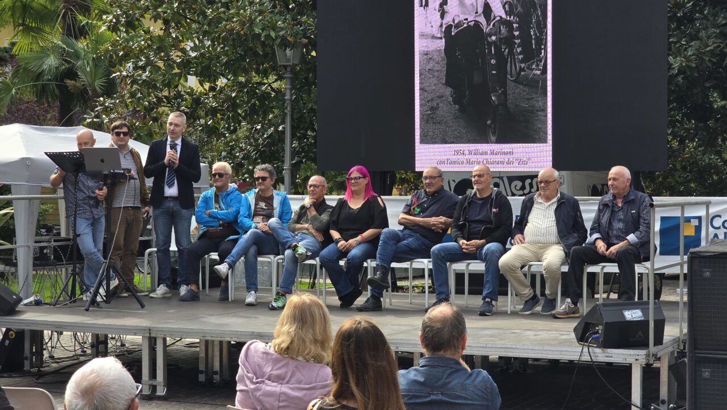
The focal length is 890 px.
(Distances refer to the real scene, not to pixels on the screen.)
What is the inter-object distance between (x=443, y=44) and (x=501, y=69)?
773mm

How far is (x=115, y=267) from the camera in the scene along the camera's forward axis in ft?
27.1

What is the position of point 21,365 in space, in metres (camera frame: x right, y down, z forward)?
(-3.41, 1.60, 8.90)

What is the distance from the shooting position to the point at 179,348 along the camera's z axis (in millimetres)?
10930

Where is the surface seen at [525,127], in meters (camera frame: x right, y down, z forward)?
(1.87, -0.89, 10.30)

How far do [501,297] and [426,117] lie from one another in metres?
2.33

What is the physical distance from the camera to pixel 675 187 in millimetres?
16734

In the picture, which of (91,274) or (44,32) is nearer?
(91,274)

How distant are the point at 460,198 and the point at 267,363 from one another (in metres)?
4.51

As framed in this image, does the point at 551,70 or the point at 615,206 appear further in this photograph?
the point at 551,70

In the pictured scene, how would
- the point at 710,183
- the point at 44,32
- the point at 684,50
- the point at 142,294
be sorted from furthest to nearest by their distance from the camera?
1. the point at 44,32
2. the point at 710,183
3. the point at 684,50
4. the point at 142,294

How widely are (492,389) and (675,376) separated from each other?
125 inches

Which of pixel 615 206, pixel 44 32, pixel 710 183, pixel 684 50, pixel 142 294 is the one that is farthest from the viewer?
pixel 44 32

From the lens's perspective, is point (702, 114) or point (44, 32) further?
point (44, 32)

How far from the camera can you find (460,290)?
37.8 ft

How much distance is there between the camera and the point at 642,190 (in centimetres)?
1038

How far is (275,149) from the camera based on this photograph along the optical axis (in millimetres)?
14703

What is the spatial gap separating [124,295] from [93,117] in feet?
20.6

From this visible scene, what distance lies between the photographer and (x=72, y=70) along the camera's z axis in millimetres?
20094

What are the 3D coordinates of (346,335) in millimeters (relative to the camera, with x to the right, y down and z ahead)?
(-64, 503, 3428)

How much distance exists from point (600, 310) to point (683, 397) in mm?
1001

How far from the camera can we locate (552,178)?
825 cm

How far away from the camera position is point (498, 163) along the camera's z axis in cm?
1040
